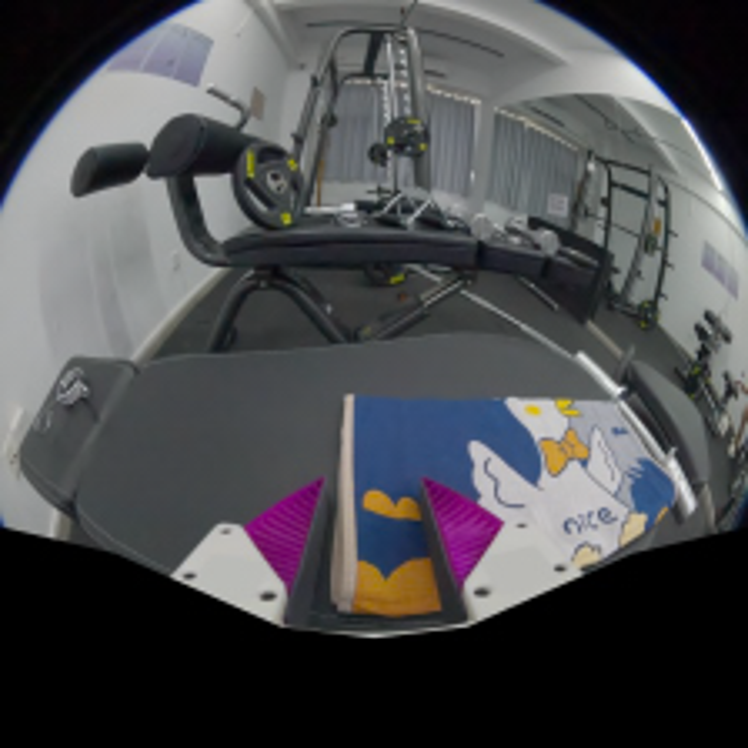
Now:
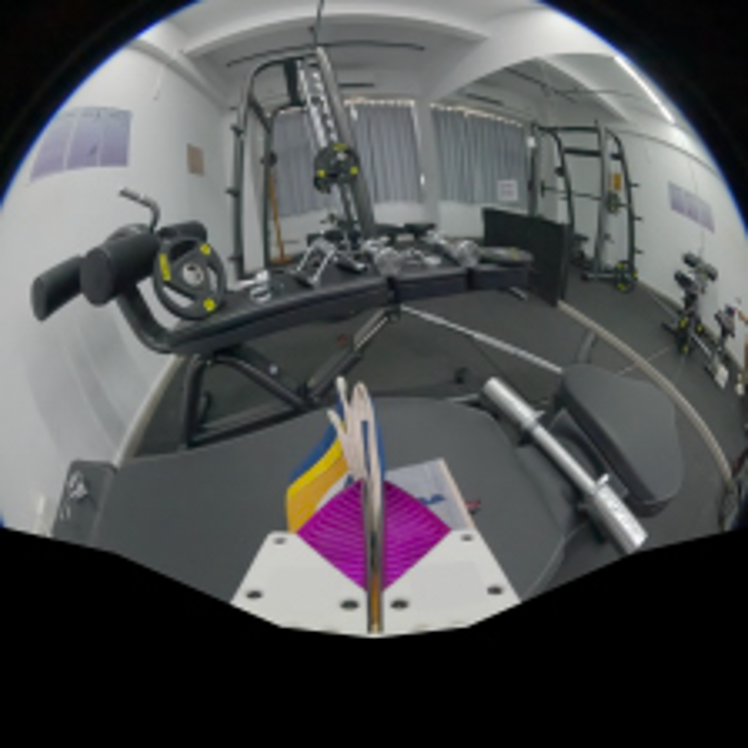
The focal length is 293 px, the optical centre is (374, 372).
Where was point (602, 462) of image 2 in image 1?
[665, 442]
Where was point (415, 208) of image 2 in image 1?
[459, 201]
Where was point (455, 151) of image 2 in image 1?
[509, 157]
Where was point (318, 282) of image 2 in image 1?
[413, 225]
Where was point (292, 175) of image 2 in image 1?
[345, 142]
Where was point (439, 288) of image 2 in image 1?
[519, 266]
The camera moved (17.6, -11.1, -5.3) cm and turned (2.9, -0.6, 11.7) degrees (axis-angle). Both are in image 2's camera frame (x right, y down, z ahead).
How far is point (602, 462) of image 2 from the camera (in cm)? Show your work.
Match in image 1: (665, 442)
Lens distortion: too large to triangulate
Depth by eye ~ 33.4 cm
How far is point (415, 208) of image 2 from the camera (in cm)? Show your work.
Match in image 1: (459, 201)
Lens distortion: too large to triangulate
Depth by eye ~ 416.2 cm
